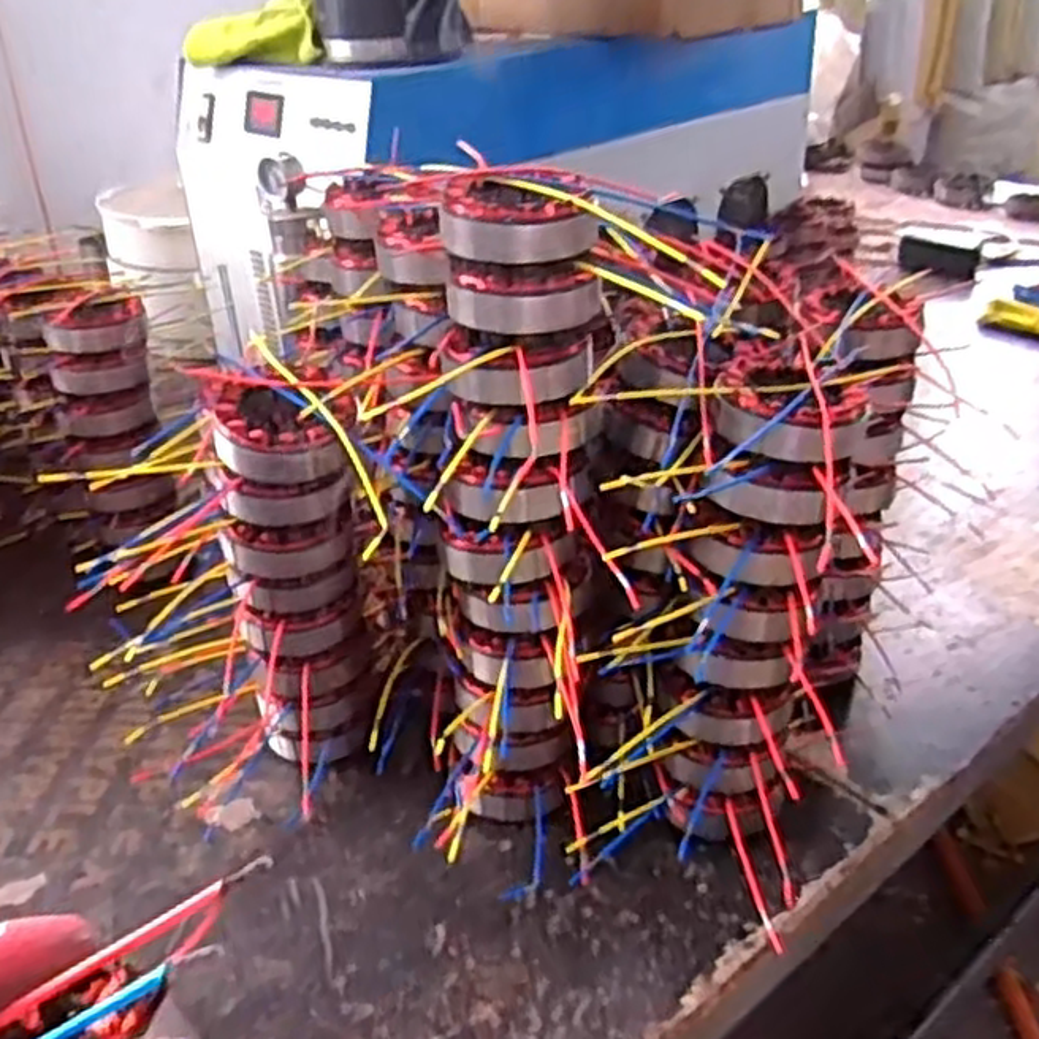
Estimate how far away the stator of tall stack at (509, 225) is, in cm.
58.4
